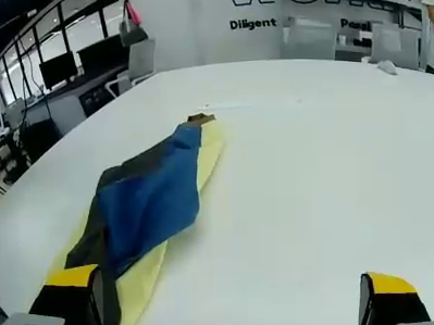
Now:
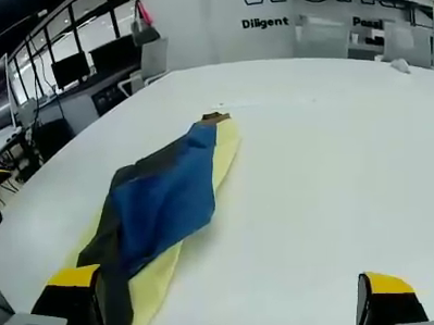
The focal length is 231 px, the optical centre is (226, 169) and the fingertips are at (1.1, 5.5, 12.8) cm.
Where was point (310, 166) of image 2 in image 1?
[295, 167]
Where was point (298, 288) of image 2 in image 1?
[286, 288]
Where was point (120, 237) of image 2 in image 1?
[106, 237]
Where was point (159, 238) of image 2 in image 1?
[144, 238]
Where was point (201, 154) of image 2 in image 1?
[186, 155]
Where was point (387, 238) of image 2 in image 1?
[377, 238]
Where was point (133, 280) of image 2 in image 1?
[120, 280]
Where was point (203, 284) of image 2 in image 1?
[189, 283]
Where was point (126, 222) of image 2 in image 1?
[112, 222]
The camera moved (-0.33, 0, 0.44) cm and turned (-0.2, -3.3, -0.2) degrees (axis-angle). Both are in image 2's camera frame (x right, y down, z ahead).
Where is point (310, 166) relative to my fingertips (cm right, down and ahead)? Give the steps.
In image 1: (295, 167)
Lens distortion: small
With the camera's turn undone = (295, 167) rotated by (0.2, 3.3, 0.2) degrees = (310, 166)
Shift in x = 310 − 310 = 0 px, too small to triangulate
Estimated depth ≈ 31.3 cm
Right of the camera ≈ 11.9 cm
Down from the camera ≈ -0.3 cm
From the fingertips = (right, down, depth) − fingertips = (11.9, -0.3, 31.3) − (1.1, 5.5, 12.8) = (10.8, -5.8, 18.5) cm
Is that point where the fingertips would close? no
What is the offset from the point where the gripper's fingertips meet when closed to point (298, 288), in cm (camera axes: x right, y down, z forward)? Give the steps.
In image 1: (286, 288)
Lens distortion: too large to triangulate
Estimated depth ≈ 17.9 cm
Right of the camera ≈ 6.4 cm
Down from the camera ≈ 10.7 cm
From the fingertips = (right, down, depth) − fingertips = (6.4, 10.7, 17.9) − (1.1, 5.5, 12.8) = (5.3, 5.2, 5.1) cm
Is that point where the fingertips would close? no
